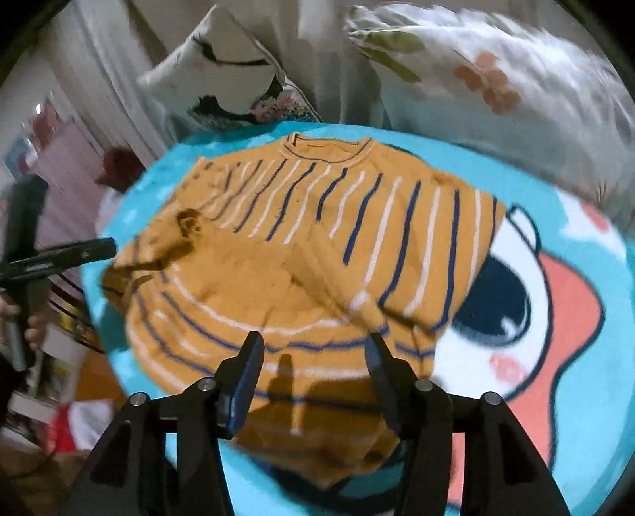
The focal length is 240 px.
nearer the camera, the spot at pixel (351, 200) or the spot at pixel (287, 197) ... spot at pixel (351, 200)
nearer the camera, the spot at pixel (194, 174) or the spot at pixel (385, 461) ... spot at pixel (385, 461)
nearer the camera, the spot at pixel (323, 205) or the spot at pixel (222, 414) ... spot at pixel (222, 414)
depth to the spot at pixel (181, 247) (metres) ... 0.243
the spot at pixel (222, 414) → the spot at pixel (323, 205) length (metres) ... 0.196
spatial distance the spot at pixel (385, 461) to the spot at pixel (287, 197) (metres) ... 0.258
